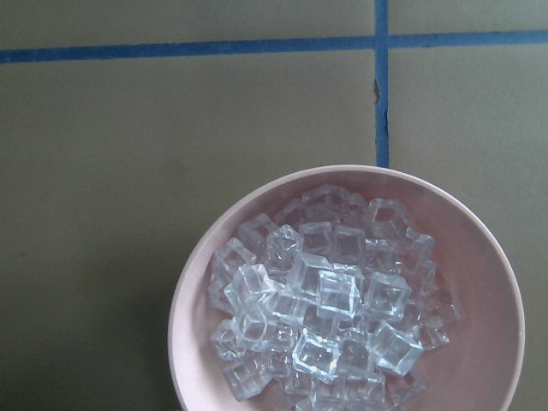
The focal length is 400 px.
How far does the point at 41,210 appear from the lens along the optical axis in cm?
31.8

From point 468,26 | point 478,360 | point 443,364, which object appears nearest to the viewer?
point 478,360

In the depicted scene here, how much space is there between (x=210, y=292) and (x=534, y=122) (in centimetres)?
28.4

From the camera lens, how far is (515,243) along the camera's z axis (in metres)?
0.32

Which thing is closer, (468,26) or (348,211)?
(348,211)

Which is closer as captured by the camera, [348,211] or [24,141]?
[348,211]

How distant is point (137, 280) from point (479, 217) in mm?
282

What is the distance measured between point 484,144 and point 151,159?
0.27 metres

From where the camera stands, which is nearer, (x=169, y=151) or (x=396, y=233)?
(x=396, y=233)

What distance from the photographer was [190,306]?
248 millimetres

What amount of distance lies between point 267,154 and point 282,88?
5.3 centimetres

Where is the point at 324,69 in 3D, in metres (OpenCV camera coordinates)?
(0.038, -0.105, 0.310)

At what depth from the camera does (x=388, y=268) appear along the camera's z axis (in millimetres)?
267

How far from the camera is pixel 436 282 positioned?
280mm

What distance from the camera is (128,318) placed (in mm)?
324

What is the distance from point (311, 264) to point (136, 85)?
0.20 meters

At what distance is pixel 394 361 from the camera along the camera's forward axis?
9.71 inches

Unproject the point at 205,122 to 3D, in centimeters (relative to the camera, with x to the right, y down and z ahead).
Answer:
(-5.5, -6.5, 31.3)

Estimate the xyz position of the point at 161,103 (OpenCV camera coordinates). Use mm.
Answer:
(-90, -80, 312)

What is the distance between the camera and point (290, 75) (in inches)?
12.23

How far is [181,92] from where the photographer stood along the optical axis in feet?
1.02

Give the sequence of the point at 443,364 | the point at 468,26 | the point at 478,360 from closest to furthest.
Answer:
the point at 478,360 < the point at 443,364 < the point at 468,26

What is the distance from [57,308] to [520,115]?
1.326 feet
